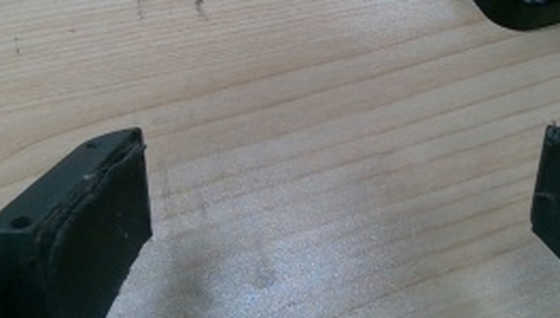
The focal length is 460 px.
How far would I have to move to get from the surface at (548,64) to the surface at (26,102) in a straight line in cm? Around 17.1 cm.
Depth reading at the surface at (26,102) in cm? I'd say 14.6 cm.
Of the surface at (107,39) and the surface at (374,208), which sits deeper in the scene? The surface at (107,39), I'd say.
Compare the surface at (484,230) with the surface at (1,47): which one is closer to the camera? It looks like the surface at (484,230) is nearer.
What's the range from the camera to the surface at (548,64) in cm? Roughly 14.9 cm from the viewpoint.
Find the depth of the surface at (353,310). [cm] 11.4 cm.
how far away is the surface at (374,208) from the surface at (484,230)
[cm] Estimated: 3.0 cm.
